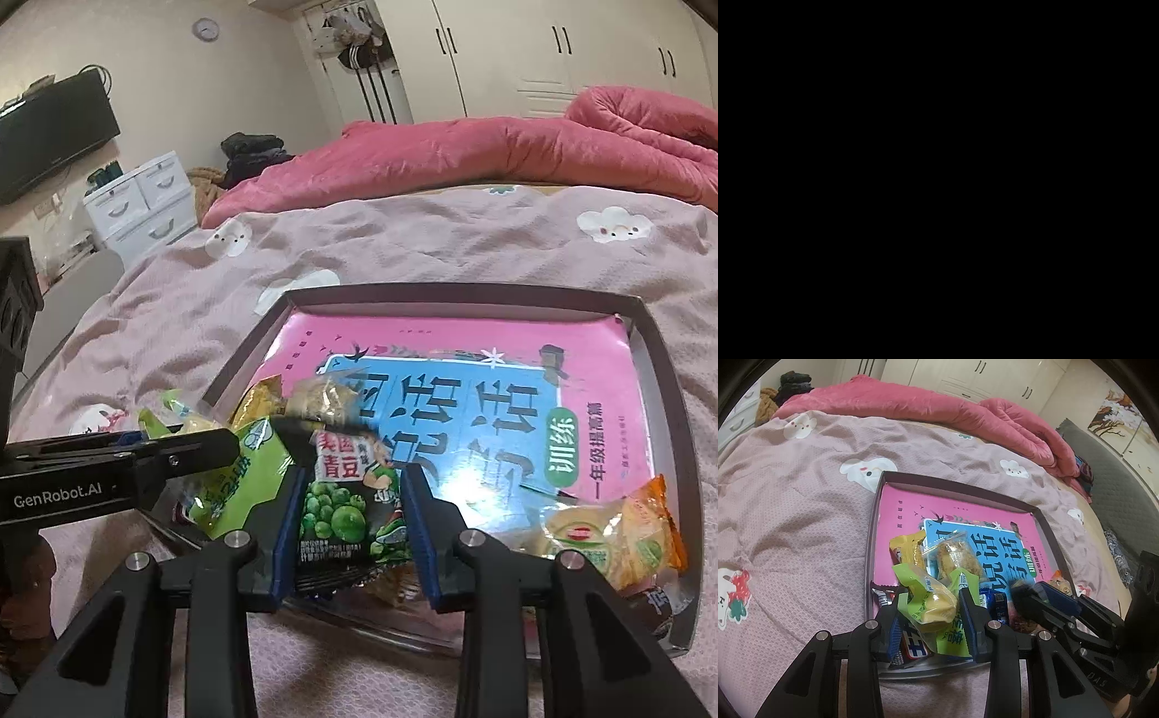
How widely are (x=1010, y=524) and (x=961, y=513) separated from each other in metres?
0.097

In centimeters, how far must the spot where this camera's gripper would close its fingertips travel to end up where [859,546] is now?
9.1

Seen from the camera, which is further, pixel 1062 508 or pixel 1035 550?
pixel 1062 508

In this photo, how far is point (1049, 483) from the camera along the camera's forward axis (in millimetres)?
475

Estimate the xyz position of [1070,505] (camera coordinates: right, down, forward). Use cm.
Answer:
(45.8, -14.5, 42.8)

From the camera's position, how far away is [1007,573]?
8.39 inches

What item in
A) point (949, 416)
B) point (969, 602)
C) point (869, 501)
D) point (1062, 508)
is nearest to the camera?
point (969, 602)

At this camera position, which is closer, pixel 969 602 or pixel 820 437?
pixel 969 602

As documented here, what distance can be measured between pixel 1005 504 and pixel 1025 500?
7.9cm

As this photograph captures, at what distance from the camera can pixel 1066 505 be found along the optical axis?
42.5cm

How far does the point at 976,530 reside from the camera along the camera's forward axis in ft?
0.773

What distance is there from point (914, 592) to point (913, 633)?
41 mm

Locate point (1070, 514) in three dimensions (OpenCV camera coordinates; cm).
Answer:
(40.8, -10.2, 38.5)

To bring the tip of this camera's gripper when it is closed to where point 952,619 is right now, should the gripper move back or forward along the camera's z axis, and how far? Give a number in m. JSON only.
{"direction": "back", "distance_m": 0.021}

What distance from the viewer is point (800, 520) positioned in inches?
5.61

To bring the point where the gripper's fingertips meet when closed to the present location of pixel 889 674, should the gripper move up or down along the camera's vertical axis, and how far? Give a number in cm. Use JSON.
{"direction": "down", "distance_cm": 5.7}

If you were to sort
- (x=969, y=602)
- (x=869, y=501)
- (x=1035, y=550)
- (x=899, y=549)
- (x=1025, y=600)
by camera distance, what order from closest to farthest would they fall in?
(x=969, y=602) → (x=1025, y=600) → (x=899, y=549) → (x=869, y=501) → (x=1035, y=550)

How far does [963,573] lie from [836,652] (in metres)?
0.109

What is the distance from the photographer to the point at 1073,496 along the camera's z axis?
475 mm

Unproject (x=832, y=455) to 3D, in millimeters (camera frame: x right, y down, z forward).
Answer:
(-168, -151, 212)

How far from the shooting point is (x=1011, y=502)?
27.8 centimetres

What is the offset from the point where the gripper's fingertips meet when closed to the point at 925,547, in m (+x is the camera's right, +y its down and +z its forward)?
(-0.010, -0.035, 0.062)

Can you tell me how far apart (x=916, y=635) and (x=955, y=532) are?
0.459 feet

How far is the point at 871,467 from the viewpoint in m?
0.230

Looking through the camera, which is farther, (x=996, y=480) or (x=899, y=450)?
(x=996, y=480)

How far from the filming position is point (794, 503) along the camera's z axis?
0.484 ft

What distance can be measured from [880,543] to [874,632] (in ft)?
0.381
